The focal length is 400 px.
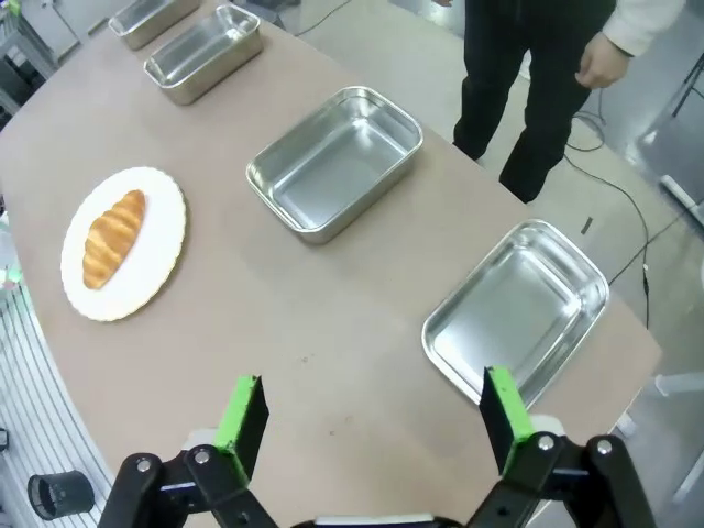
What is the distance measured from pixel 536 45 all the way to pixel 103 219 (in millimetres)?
868

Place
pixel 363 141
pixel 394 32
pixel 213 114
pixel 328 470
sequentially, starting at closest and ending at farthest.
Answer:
pixel 328 470, pixel 363 141, pixel 213 114, pixel 394 32

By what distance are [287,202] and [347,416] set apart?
25.7 centimetres

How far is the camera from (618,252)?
4.273ft

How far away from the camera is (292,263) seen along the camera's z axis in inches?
17.61

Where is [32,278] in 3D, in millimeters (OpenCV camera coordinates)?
(-515, 10, 489)

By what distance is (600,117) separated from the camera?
1.496 meters

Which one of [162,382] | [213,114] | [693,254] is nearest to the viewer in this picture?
[162,382]

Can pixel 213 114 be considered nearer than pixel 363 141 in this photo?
No

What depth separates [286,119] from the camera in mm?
513

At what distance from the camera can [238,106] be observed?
0.533 metres

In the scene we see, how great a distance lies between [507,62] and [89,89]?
38.00 inches

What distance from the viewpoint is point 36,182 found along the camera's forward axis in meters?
0.551

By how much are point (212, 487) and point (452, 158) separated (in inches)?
18.06

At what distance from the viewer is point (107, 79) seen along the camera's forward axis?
0.608 meters

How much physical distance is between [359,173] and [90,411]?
0.466 meters

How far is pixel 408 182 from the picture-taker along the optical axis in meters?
0.464

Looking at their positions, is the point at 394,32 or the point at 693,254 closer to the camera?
the point at 693,254

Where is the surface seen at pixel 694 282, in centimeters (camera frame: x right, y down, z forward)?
(143.7, 4.1, 121.8)

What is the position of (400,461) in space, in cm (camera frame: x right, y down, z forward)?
(4.9, 19.2, 36.9)

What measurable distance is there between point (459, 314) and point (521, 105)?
1.552 metres

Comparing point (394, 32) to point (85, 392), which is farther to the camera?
point (394, 32)

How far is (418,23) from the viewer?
179.9 cm
